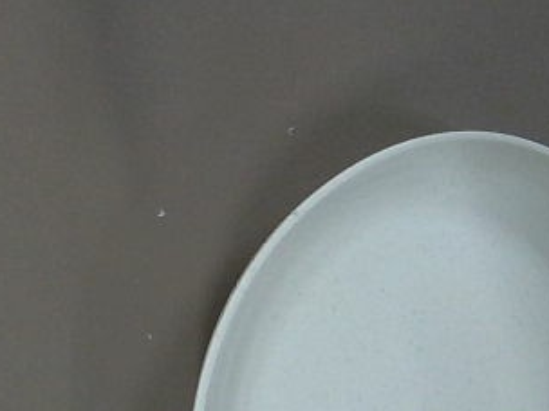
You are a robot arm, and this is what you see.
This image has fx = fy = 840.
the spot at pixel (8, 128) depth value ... 24.8 cm.
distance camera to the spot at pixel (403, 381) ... 31.6 cm.
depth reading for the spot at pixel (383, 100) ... 30.9 cm.
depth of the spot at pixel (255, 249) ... 28.9 cm.
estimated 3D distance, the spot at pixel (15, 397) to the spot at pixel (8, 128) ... 8.3 cm.
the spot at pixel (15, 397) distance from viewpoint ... 25.3 cm.
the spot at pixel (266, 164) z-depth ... 28.9 cm.
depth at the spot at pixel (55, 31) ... 25.3 cm.
